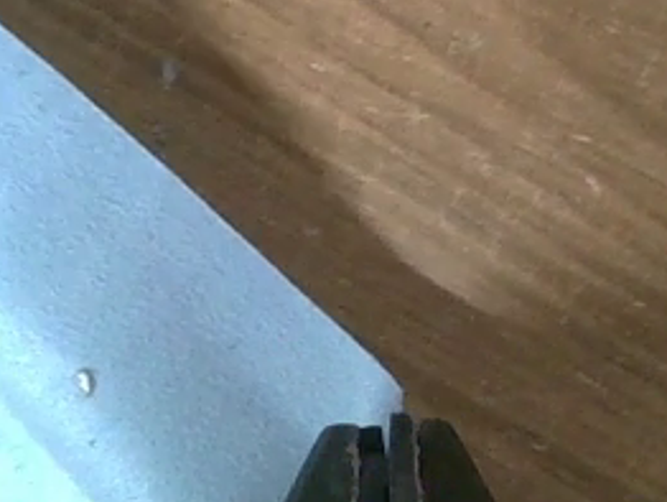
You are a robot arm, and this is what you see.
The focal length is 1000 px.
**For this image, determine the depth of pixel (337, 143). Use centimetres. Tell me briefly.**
Pixel (337, 143) appears at a camera distance of 11.5 cm.

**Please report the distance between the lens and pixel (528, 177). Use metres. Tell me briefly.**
The camera is separated from pixel (528, 177) by 0.108 m.

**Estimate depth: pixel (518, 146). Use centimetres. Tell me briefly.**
Pixel (518, 146) sits 10.8 cm from the camera.

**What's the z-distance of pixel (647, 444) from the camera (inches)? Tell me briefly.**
From the viewpoint of this photo, pixel (647, 444) is 4.2 in away.

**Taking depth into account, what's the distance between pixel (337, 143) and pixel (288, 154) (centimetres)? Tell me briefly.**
The distance from pixel (337, 143) to pixel (288, 154) is 0.6 cm.

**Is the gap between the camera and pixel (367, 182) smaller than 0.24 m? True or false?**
True

